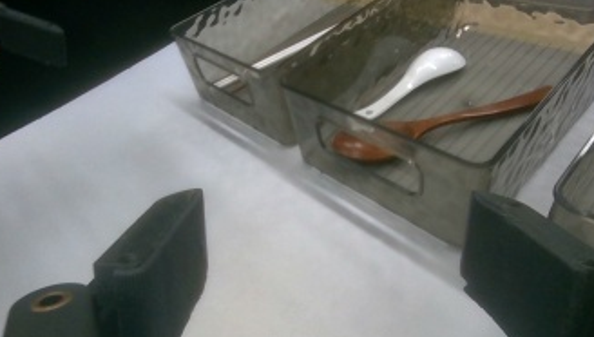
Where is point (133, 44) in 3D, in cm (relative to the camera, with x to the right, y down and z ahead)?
(-25.5, -19.2, 62.0)

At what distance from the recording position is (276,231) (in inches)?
11.09

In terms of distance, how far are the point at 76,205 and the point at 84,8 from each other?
0.351 metres

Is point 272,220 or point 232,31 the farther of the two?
point 232,31

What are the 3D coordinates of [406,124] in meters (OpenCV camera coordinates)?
(0.085, -0.034, 0.309)

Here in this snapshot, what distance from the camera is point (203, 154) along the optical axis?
0.362 meters

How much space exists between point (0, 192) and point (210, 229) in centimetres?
24.5

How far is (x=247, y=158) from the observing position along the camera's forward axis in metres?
0.345

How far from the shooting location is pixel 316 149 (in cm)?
29.7

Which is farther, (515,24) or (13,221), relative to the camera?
(515,24)

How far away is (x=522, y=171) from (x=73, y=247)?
1.088 feet

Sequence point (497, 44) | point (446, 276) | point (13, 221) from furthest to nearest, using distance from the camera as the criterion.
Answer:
1. point (497, 44)
2. point (13, 221)
3. point (446, 276)

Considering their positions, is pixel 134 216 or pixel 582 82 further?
pixel 134 216

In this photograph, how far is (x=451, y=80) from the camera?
0.360m

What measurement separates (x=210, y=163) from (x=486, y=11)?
1.037 ft

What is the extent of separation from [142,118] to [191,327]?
0.262 metres

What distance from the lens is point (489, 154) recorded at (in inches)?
11.37

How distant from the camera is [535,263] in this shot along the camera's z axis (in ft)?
0.236

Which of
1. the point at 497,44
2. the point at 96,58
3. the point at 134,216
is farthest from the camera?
the point at 96,58

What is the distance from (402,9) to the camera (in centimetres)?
35.5

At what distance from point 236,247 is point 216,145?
0.121 metres

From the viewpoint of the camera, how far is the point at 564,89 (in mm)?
226

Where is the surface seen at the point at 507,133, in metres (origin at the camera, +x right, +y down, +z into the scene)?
(0.161, -0.027, 0.300)
